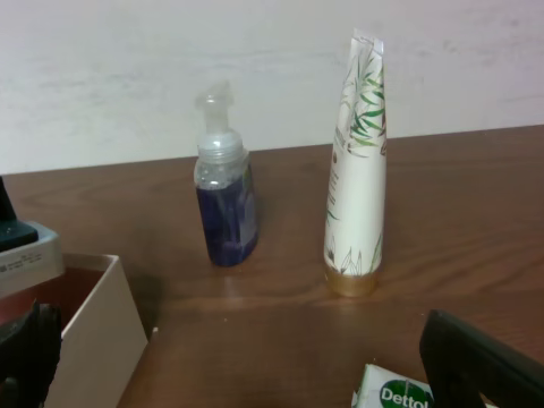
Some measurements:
In the gripper frame, how far must I translate up or down so I'm aligned with the small green-and-white Dettol packet seen at column 390, row 390 in mm?
Answer:
down 120
What's the approach-axis offset to the small green-and-white Dettol packet seen at column 390, row 390 from the fingertips in mm?
Answer:
79
left or right of the jaws: the small green-and-white Dettol packet seen at column 390, row 390
Answer:
right
Does reaching the bottle seen at column 223, row 176 mean moving the hand left or right?
Answer:
left
